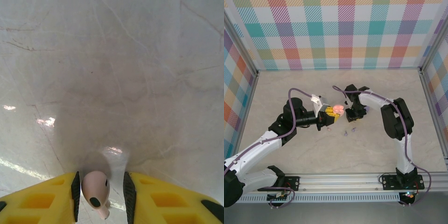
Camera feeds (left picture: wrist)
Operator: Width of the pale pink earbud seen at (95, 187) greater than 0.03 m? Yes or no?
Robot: no
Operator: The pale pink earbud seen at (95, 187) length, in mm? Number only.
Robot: 18
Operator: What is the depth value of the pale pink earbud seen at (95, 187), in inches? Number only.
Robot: 3.4
